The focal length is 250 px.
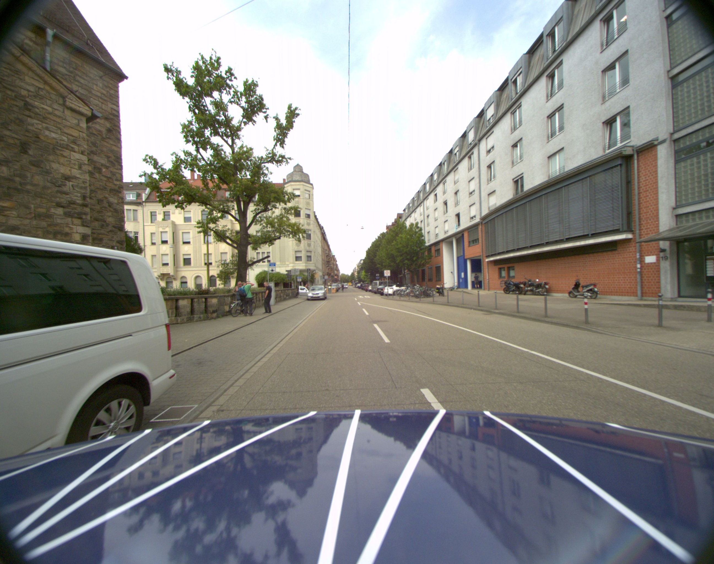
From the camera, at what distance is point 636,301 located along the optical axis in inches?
434

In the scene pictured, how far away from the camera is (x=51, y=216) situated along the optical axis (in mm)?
6794

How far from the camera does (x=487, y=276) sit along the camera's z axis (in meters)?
24.8

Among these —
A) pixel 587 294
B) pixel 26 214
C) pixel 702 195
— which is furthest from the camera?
pixel 587 294

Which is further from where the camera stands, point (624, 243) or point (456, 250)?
point (456, 250)

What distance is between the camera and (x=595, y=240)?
1348cm

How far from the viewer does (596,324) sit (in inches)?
310

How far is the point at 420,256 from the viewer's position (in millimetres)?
38936

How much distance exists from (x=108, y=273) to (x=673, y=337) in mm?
10942

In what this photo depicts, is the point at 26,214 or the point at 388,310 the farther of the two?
the point at 388,310

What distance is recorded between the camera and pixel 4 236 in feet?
19.9

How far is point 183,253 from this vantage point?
136 feet

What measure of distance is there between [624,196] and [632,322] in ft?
27.1

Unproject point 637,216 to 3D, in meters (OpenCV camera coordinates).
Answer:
(13.27, -3.26, 11.93)

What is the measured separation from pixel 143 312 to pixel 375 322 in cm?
791

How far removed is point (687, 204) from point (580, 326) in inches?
339

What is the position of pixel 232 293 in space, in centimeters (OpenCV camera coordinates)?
(-646, 44, 1291)

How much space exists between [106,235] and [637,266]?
2390 cm

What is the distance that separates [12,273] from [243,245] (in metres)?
26.5

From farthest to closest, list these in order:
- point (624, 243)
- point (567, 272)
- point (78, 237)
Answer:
point (567, 272)
point (624, 243)
point (78, 237)

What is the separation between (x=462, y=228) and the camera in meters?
29.3

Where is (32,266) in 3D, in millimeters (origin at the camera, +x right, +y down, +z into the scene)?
(-2365, -131, 1819)

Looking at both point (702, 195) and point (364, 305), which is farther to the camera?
point (364, 305)
